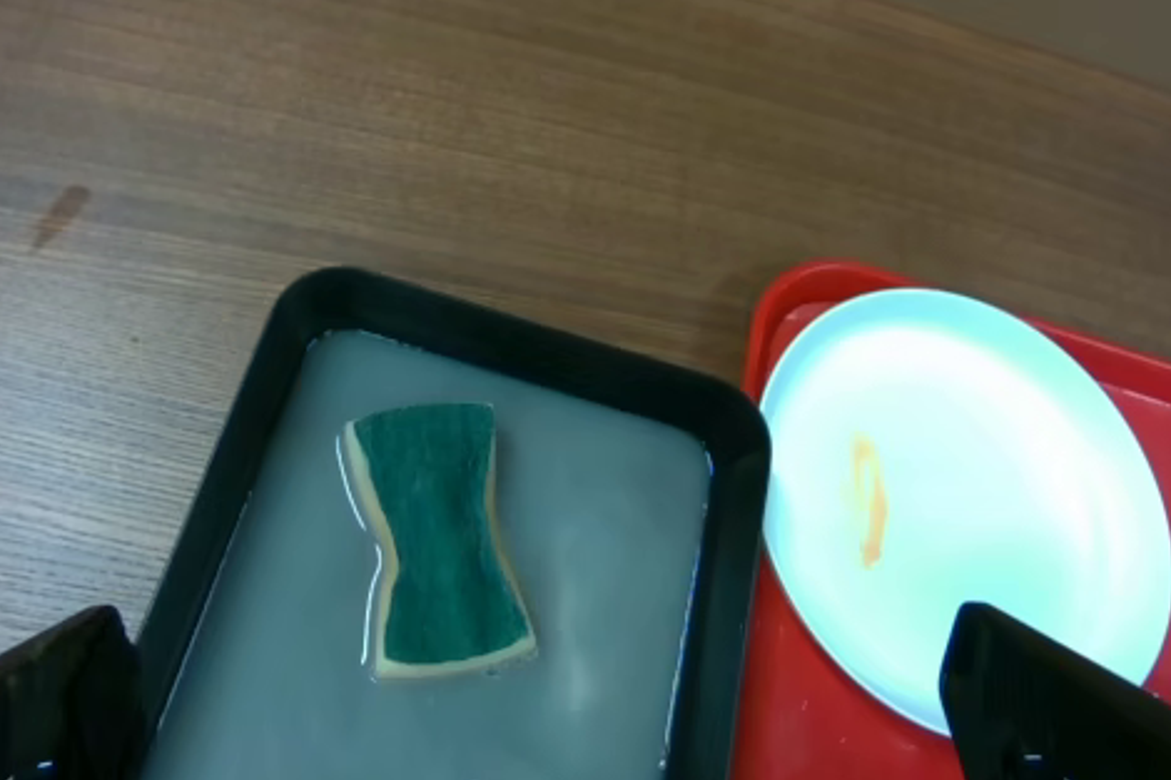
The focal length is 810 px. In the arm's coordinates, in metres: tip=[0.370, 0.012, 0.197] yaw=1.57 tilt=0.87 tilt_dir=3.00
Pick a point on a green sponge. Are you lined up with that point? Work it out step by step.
Green sponge: at (449, 624)
Spot straight below the gripper: (436, 686)
Error right in the picture ≈ 0.002 m
Error up in the picture ≈ 0.018 m
Picture right, in the arm's axes = (cos(yaw), sin(yaw)) = (cos(1.57), sin(1.57)) = (0.001, 1.000)
Picture up, in the arm's axes = (-sin(yaw), cos(yaw)) = (-1.000, 0.001)
Move = error right * picture right + error up * picture up = 0.002 * (0.001, 1.000) + 0.018 * (-1.000, 0.001) = (-0.018, 0.002) m
Target = tip + move = (0.370, 0.012) + (-0.018, 0.002) = (0.352, 0.014) m
Length of the move = sqrt((-0.018)^2 + 0.002^2) = 0.018 m
Lined up (within 0.02 m)? 0.018 < 0.02, so yes
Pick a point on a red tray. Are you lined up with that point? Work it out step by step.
Red tray: at (830, 751)
Spot straight below the gripper: (436, 686)
Error right in the picture ≈ 0.148 m
Error up in the picture ≈ -0.021 m
Picture right, in the arm's axes = (cos(yaw), sin(yaw)) = (cos(1.57), sin(1.57)) = (0.001, 1.000)
Picture up, in the arm's axes = (-sin(yaw), cos(yaw)) = (-1.000, 0.001)
Move = error right * picture right + error up * picture up = 0.148 * (0.001, 1.000) + (-0.021) * (-1.000, 0.001) = (0.021, 0.148) m
Target = tip + move = (0.370, 0.012) + (0.021, 0.148) = (0.391, 0.160) m
Length of the move = sqrt(0.021^2 + 0.148^2) = 0.149 m
Lined up (within 0.02 m)? 0.149 >= 0.02, so no
